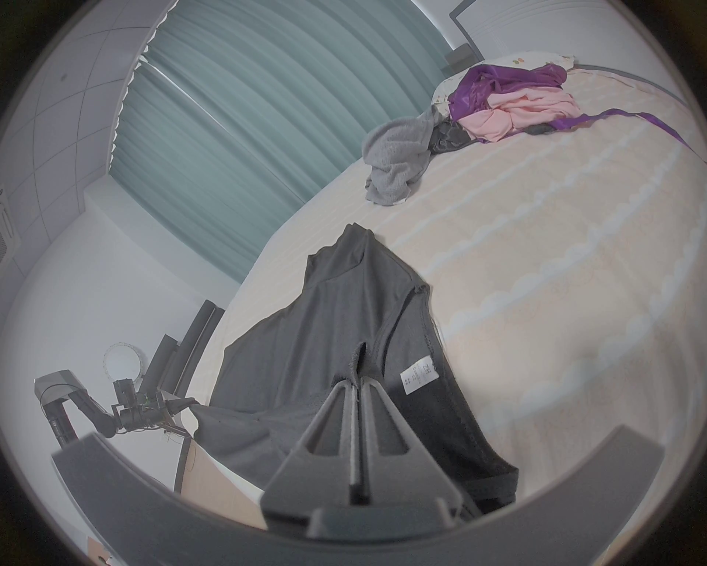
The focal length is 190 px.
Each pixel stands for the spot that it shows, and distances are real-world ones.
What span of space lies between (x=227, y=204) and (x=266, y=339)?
1.975m

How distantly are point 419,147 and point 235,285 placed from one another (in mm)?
2853

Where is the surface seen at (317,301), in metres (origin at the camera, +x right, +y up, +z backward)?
(-0.056, -0.030, -0.301)

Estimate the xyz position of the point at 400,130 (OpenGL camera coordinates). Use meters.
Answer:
(0.101, 0.324, -0.334)

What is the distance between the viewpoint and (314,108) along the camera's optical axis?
1.084 meters

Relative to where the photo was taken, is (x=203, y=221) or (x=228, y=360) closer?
(x=228, y=360)

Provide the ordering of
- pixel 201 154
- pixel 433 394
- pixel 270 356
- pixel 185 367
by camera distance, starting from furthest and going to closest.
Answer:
pixel 185 367 > pixel 201 154 > pixel 270 356 > pixel 433 394

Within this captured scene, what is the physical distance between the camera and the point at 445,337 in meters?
0.146

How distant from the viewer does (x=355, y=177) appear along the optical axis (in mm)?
756

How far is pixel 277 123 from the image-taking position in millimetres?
1157

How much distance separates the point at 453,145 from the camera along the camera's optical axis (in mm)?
325

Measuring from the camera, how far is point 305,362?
237mm

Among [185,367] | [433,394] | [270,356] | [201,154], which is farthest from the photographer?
[185,367]

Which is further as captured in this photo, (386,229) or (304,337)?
(386,229)

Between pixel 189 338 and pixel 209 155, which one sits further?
pixel 189 338

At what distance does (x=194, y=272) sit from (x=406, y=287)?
275.5 centimetres

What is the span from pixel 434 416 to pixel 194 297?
270.5 cm

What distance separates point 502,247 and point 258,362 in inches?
16.08

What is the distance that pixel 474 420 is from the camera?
92 millimetres

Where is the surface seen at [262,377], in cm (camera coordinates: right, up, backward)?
(-15.2, -15.9, -28.1)

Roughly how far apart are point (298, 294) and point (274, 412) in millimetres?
236

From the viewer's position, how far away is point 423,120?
334 mm

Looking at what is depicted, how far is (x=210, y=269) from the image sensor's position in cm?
218.5
